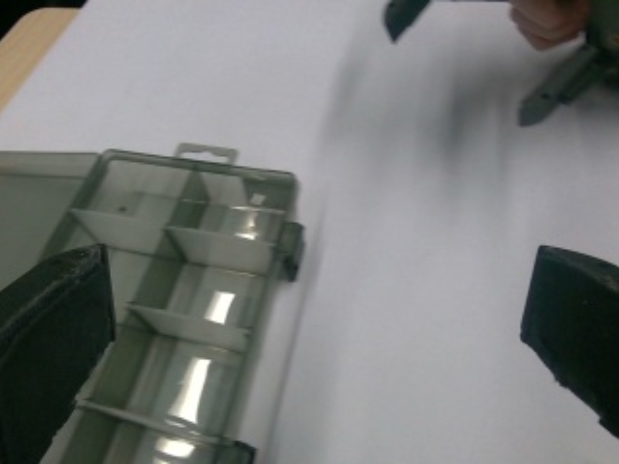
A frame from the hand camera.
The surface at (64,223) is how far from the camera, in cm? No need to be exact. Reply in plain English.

The surface at (64,223) is at a depth of 24cm.

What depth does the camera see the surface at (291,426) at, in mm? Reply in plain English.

Seen from the camera, the surface at (291,426) lies at a depth of 215mm.

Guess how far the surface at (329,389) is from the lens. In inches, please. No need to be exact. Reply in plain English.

From where the picture was taken, the surface at (329,389) is about 9in away.

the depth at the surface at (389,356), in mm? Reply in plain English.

The surface at (389,356) appears at a camera distance of 233mm.

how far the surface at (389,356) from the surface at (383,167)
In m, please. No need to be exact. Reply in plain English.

Measured in 3D, the distance from the surface at (389,356) to the surface at (383,167) is 0.13m.

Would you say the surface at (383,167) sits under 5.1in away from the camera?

no

